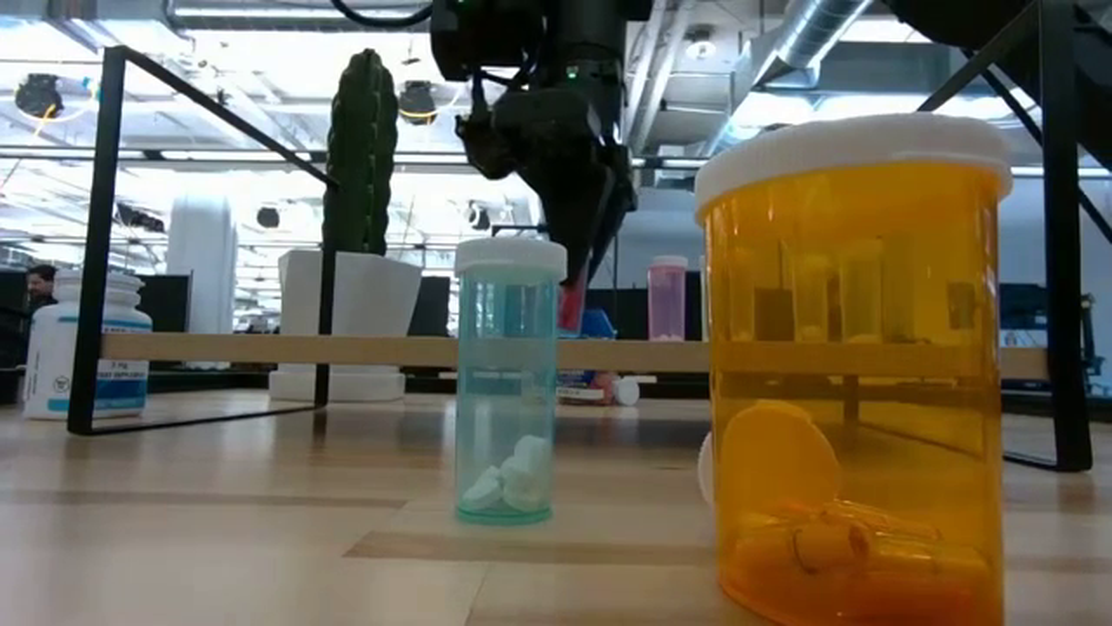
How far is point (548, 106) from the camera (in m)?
0.300
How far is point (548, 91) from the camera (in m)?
0.300
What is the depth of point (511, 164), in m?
0.418
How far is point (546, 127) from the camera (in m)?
0.299
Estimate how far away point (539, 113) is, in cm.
30.1
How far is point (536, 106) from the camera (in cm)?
30.1
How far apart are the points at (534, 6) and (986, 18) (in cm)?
30.4
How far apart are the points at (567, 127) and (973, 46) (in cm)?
32.4
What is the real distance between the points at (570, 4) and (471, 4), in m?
0.065
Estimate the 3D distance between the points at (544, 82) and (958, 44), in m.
0.303
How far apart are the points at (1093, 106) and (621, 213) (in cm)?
31.3
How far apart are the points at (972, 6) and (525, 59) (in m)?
0.304
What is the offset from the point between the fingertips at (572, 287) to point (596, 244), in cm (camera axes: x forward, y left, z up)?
1.4, -1.8, 3.1
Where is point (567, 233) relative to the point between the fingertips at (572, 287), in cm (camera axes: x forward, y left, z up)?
-2.4, 0.4, 3.3
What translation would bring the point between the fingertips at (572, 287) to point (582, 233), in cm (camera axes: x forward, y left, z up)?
-2.6, -0.6, 3.3
